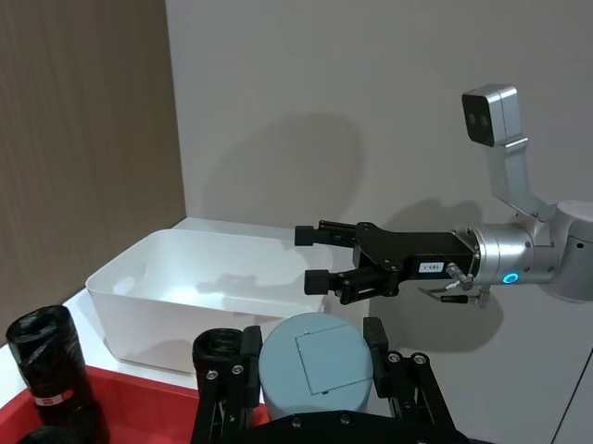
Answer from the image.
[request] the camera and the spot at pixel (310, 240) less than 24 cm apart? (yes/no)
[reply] no
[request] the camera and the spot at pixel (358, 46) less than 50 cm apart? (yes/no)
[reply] no
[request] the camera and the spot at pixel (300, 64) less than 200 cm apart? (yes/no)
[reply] yes
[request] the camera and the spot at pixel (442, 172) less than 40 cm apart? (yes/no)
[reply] no
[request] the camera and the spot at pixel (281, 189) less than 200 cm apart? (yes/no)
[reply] yes
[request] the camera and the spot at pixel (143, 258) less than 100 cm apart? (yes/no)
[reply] yes
